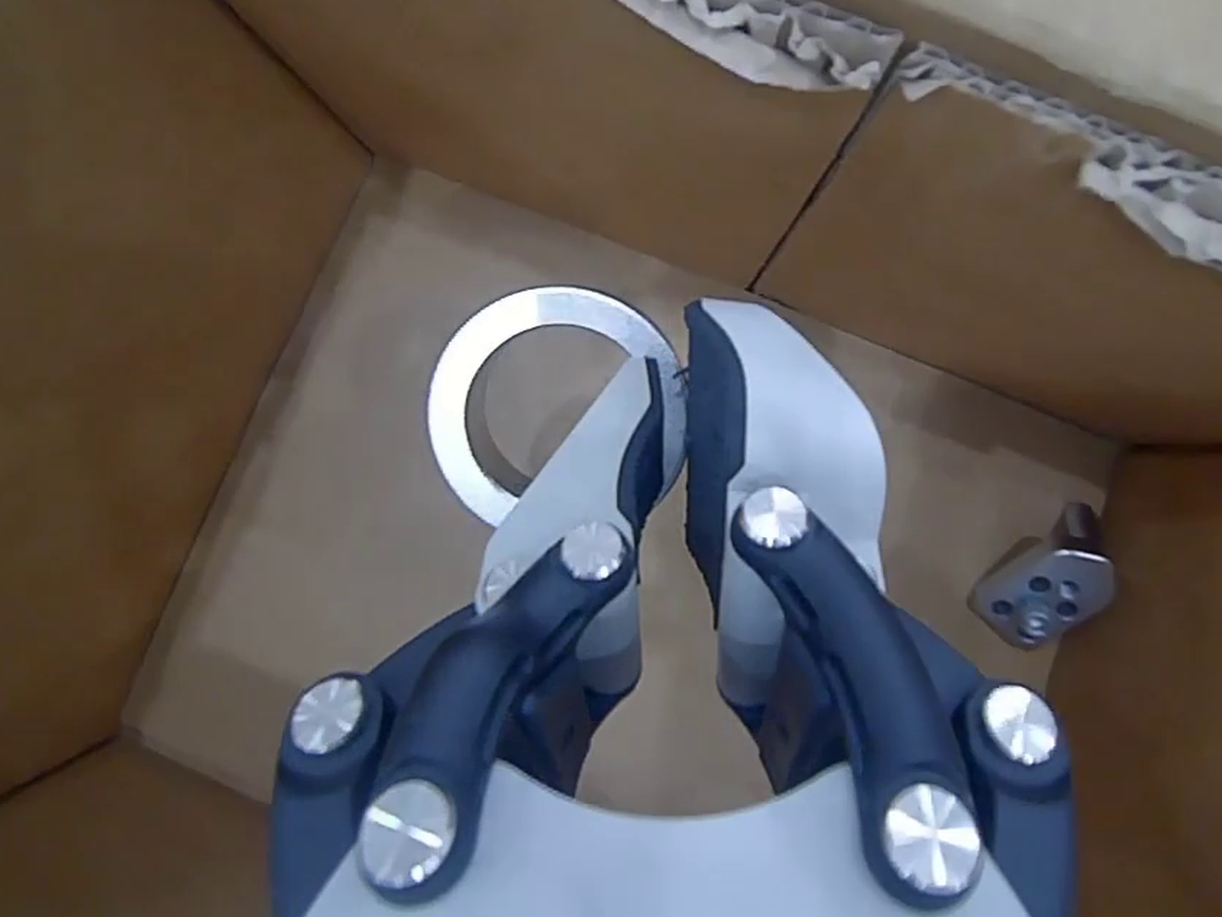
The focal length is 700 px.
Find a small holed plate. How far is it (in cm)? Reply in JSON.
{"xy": [1043, 601], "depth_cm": 21.8}
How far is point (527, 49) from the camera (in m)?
0.13
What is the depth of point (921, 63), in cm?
9.4
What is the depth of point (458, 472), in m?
0.23
